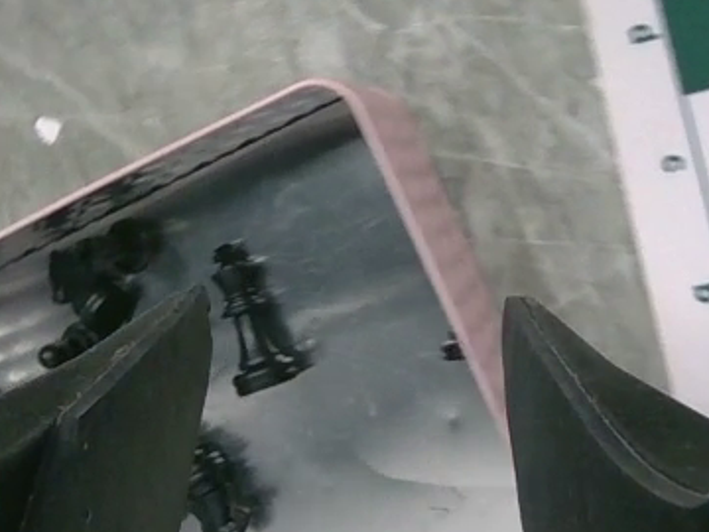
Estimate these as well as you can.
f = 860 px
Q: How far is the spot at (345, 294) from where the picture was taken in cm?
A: 26.5 cm
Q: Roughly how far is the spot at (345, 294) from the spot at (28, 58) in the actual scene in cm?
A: 13.8 cm
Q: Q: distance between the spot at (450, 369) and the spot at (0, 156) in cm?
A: 17.2 cm
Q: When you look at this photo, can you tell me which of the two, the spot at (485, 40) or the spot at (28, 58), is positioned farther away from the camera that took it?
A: The spot at (28, 58)
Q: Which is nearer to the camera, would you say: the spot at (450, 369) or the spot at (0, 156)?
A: The spot at (450, 369)
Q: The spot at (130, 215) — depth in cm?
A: 28.2 cm
